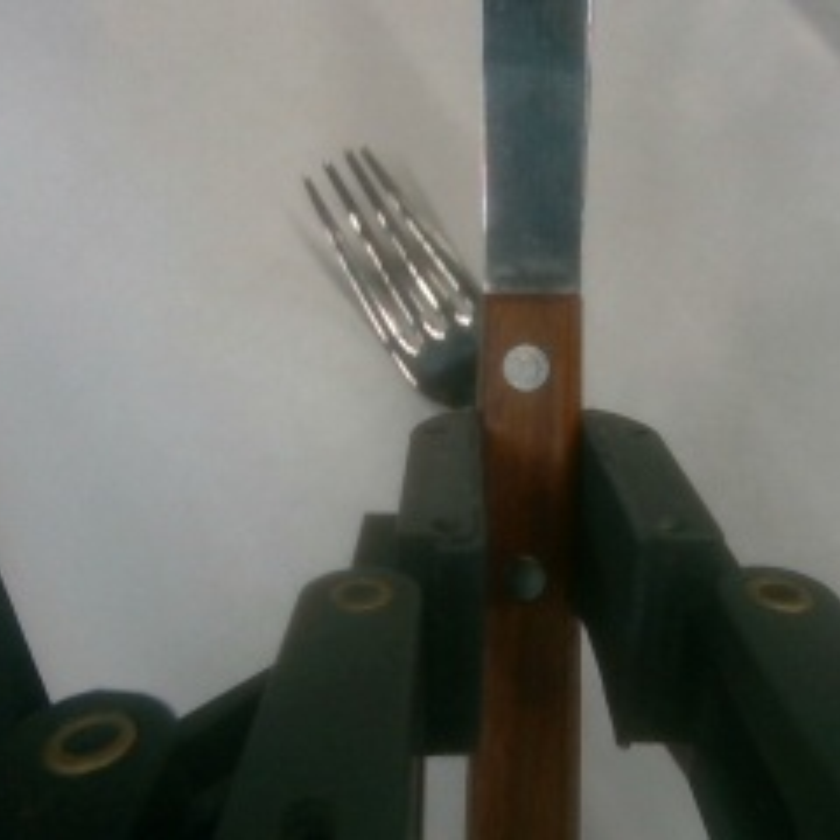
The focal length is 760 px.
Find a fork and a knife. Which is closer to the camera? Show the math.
Fork: pixel (414, 285), depth: about 17.0 cm
Knife: pixel (516, 708), depth: about 8.8 cm
Depths: 8.8 < 17.0
Answer: knife
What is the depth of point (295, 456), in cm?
16.3
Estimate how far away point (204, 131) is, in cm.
18.5
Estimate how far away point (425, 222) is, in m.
0.17
